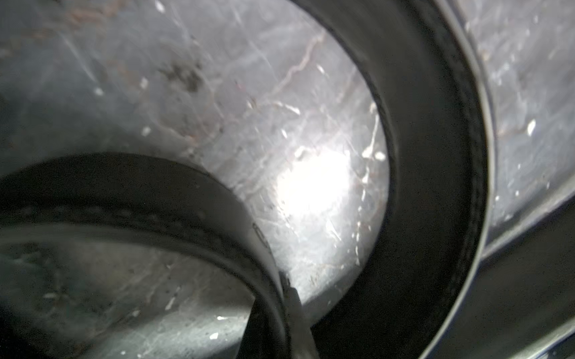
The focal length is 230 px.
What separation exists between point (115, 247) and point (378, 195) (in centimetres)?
9.4

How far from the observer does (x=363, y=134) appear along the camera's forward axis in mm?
81

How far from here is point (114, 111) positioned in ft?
0.184

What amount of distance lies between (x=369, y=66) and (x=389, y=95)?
0.011 metres

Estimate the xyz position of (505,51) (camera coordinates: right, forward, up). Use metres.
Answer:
(0.082, 0.088, 0.045)

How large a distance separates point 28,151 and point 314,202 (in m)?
0.082

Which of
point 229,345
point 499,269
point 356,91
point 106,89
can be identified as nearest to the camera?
point 106,89

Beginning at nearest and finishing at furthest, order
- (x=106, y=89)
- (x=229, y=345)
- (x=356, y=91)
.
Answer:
(x=106, y=89), (x=356, y=91), (x=229, y=345)

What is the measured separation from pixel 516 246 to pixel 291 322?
14.2 centimetres

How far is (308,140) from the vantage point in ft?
0.247

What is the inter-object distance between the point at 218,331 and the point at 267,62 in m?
0.096

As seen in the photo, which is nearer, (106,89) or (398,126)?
(106,89)

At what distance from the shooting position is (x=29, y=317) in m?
0.066

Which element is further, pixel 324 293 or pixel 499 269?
pixel 499 269

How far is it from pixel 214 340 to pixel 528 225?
17.6 centimetres

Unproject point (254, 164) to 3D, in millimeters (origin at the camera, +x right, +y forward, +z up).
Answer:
(-11, 72, 5)

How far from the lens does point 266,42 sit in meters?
0.062

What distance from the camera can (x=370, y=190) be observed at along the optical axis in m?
0.090

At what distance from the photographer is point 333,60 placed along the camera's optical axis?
0.069 metres

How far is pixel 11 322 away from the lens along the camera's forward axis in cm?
6.5

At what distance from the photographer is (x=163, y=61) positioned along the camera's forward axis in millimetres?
56

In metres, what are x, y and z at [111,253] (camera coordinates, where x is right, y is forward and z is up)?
(-0.054, 0.067, -0.021)
